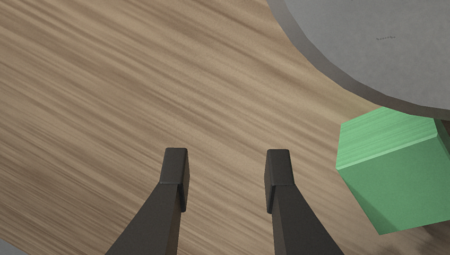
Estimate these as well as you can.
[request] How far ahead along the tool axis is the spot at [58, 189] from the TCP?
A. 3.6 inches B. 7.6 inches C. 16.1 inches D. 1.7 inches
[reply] A. 3.6 inches
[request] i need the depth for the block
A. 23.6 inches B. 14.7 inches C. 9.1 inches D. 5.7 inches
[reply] D. 5.7 inches
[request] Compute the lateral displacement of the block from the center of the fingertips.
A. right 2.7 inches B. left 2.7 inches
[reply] A. right 2.7 inches
